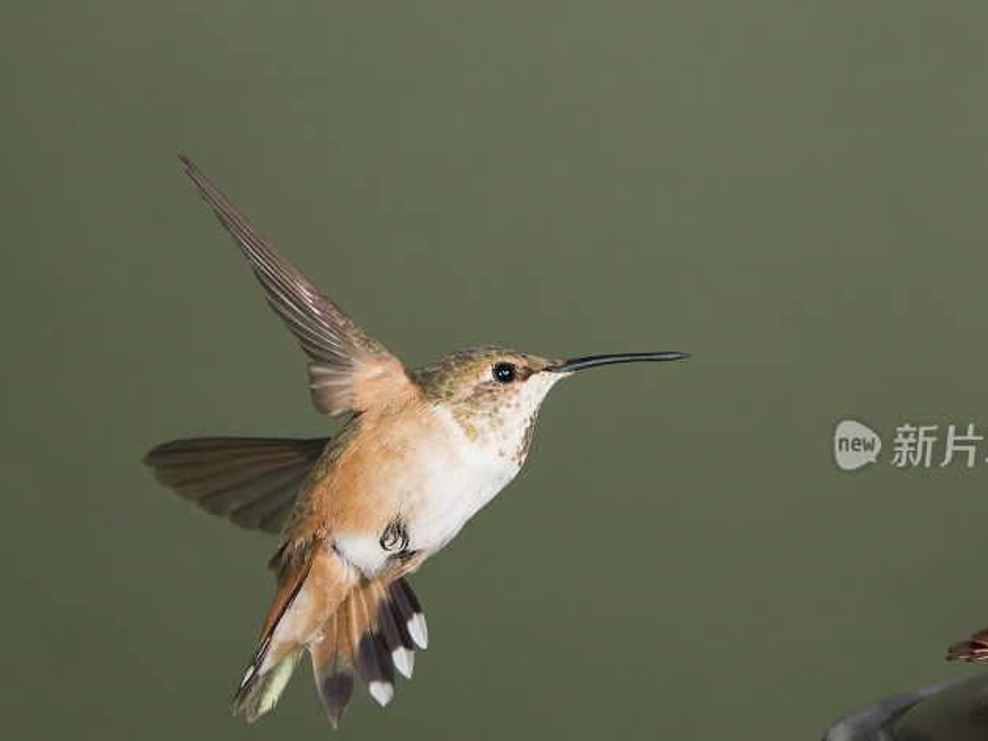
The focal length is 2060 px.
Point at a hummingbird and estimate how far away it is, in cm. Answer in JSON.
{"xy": [362, 479], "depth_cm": 25.4}
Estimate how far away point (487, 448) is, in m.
0.239
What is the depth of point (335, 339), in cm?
25.4
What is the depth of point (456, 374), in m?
0.244
